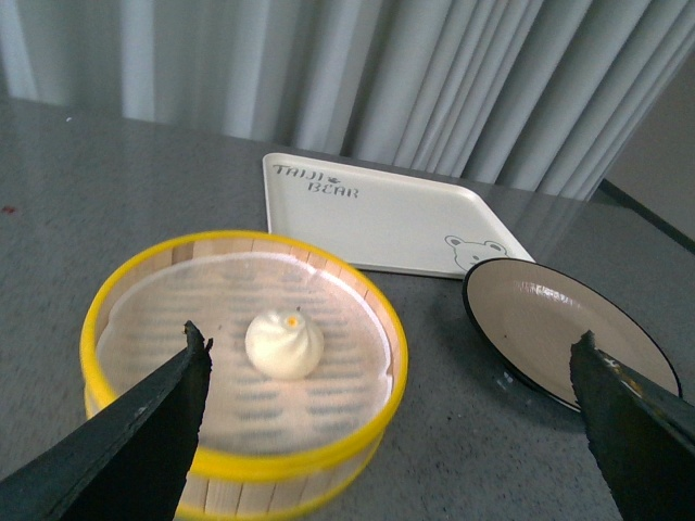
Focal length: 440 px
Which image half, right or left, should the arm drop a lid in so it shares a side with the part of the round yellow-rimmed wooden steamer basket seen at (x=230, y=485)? Left.
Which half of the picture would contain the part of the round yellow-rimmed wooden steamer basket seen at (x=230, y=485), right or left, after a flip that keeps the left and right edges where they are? Left.
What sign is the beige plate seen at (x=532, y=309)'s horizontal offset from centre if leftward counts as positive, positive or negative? Negative.
